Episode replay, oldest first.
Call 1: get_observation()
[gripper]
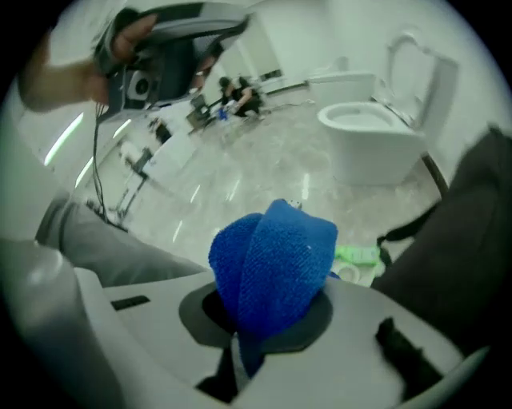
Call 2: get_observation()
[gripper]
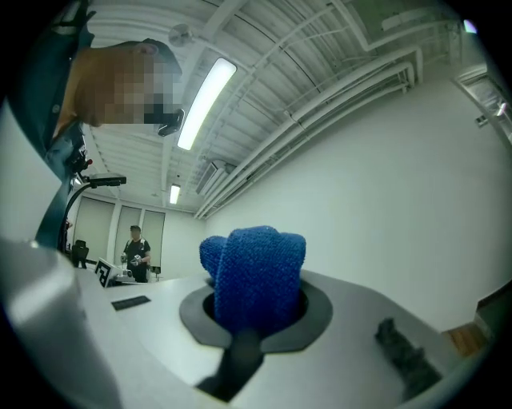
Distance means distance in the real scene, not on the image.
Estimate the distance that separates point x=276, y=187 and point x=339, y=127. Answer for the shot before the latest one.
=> 60 centimetres.
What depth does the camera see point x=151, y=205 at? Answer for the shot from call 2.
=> 357 centimetres.
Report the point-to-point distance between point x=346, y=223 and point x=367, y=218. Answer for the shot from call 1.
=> 13 centimetres.
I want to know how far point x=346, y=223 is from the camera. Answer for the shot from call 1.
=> 56 centimetres.
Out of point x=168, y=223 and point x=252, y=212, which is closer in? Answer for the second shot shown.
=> Point x=252, y=212.
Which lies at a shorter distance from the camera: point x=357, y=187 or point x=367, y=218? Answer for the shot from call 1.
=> Point x=367, y=218.
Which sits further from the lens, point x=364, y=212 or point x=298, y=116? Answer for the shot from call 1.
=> Point x=298, y=116.
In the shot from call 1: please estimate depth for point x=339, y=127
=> 39 centimetres.
